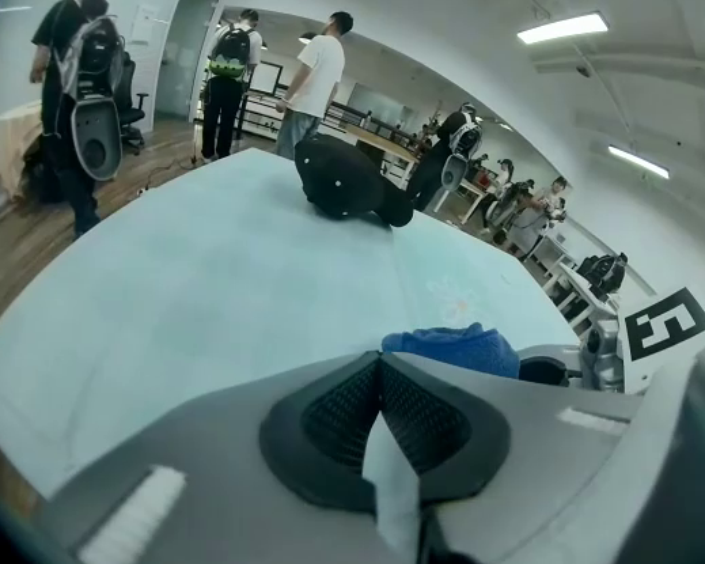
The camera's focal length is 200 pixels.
Identify the one closer to the camera: the cloth at pixel (x=457, y=348) or the spot at pixel (x=443, y=273). Answer in a sentence. Pretty sure it's the cloth at pixel (x=457, y=348).
What is the true 3D distance from the spot at pixel (x=514, y=97) to the cloth at pixel (x=457, y=348) in inches? Roughly is fine. Tell me briefly. 178 inches
Quick check: how far is the spot at pixel (x=443, y=273) from the spot at pixel (x=390, y=254) in inches? Roughly is fine. Tell me briefly. ~5 inches
How far is it from the spot at pixel (x=351, y=287) over to the spot at pixel (x=546, y=320) in inches? Roughly is fine. Answer in a sentence. That's roughly 24 inches.
Say whether the spot at pixel (x=546, y=320) sits closer to the lens than the spot at pixel (x=201, y=151) does. (Y/N) Y.
What is the depth value of the spot at pixel (x=234, y=218) in inches? Roughly is fine. Tell me briefly. Depth: 12 inches.
From where this photo was taken, how far away is the spot at pixel (x=390, y=254) in inches? Roughly is fine. Tell me briefly. 15 inches.
checking depth order, the spot at pixel (x=514, y=97) or the spot at pixel (x=351, y=287) nearer the camera? Answer in a sentence. The spot at pixel (x=351, y=287) is closer.
